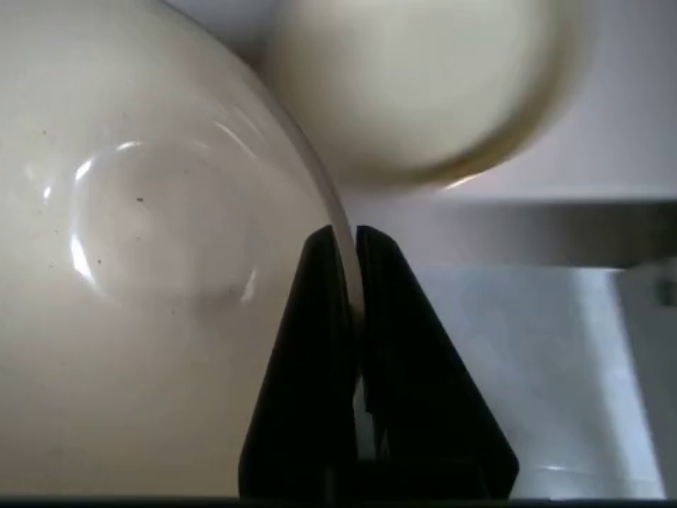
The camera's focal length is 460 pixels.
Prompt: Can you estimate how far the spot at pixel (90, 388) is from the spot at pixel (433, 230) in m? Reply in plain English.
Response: It comes to 0.366 m.

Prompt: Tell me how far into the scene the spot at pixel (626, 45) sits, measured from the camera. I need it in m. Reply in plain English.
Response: The camera is 0.201 m from the spot at pixel (626, 45).

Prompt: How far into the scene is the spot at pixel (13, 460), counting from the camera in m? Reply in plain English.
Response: Roughly 0.145 m.

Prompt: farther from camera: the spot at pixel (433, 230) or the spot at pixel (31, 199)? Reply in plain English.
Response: The spot at pixel (433, 230), I'd say.

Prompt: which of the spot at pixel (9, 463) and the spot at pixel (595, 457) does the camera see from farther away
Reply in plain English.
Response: The spot at pixel (595, 457), I'd say.

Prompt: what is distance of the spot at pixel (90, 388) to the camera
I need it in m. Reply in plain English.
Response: Estimated at 0.165 m.

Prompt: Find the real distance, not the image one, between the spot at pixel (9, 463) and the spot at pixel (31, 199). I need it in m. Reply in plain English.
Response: roughly 0.091 m

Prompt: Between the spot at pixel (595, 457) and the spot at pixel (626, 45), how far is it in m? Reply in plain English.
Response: The distance is about 0.536 m.

